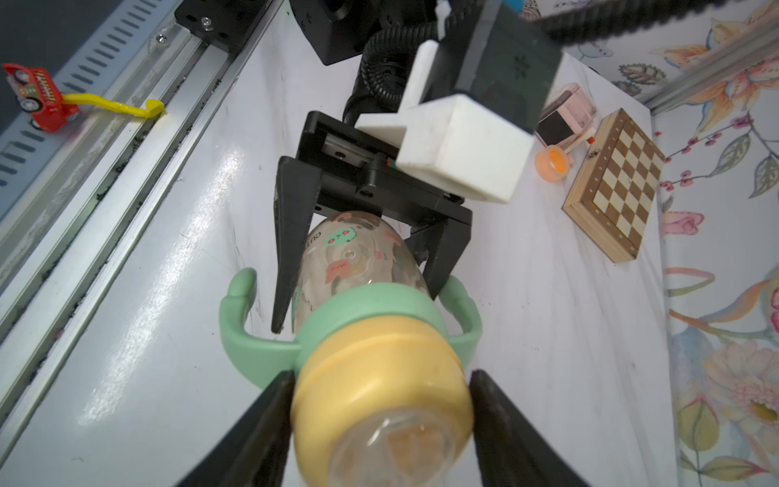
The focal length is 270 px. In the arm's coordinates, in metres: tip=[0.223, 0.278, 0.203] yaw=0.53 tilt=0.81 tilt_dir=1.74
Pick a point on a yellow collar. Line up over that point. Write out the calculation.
Yellow collar: at (379, 379)
Spot straight below the gripper: (382, 389)
Gap right in the picture ~ -0.010 m
Gap up in the picture ~ 0.008 m
Picture right, in the arm's axes = (cos(yaw), sin(yaw)) = (cos(0.53), sin(0.53)) = (0.863, 0.506)
Picture up, in the arm's axes = (-sin(yaw), cos(yaw)) = (-0.506, 0.863)
Move = gap right * picture right + gap up * picture up = -0.010 * (0.863, 0.506) + 0.008 * (-0.506, 0.863) = (-0.013, 0.002) m
Goal = tip + move = (0.223, 0.278) + (-0.013, 0.002) = (0.210, 0.280) m
Length of the move = sqrt((-0.013)**2 + 0.002**2) = 0.013 m
Lined up before the move (within 0.02 m)? 0.013 < 0.02, so yes
